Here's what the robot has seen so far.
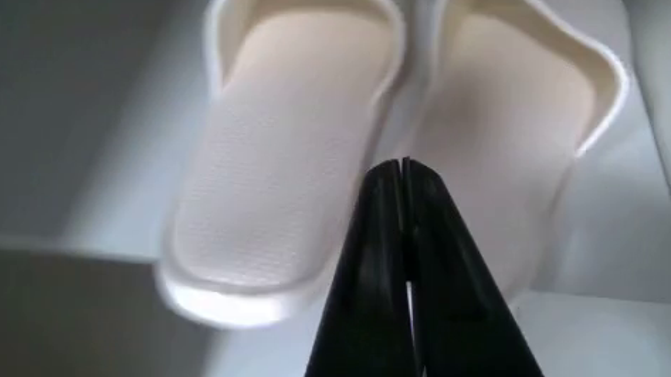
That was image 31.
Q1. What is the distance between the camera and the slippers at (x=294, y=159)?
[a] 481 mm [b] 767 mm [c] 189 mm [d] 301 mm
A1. c

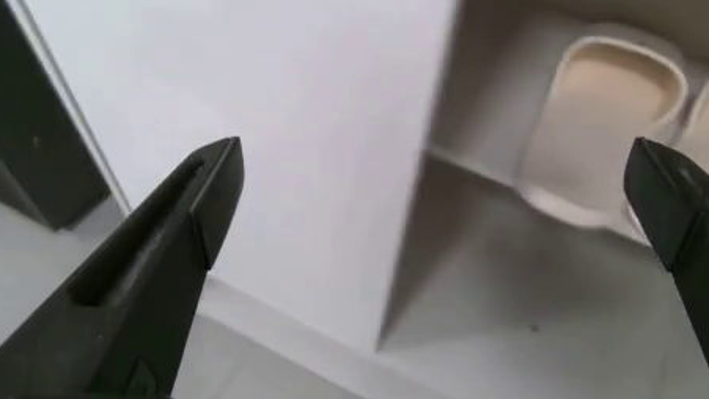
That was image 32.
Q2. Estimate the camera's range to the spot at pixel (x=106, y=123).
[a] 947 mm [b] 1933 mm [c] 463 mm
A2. c

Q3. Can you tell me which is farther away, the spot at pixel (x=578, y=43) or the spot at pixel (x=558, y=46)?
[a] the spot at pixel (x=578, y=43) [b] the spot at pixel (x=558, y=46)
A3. b

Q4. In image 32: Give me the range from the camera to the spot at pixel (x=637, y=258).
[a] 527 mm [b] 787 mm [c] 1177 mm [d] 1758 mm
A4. a

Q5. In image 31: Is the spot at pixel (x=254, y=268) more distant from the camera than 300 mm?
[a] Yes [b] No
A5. b

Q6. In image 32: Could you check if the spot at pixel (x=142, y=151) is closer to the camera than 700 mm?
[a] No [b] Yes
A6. b

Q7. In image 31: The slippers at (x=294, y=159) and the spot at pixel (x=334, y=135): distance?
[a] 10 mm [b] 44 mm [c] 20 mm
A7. c

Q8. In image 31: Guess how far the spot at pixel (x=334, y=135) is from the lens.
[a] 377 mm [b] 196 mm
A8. b

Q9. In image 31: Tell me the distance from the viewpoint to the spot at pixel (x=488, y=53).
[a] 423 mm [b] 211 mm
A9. b

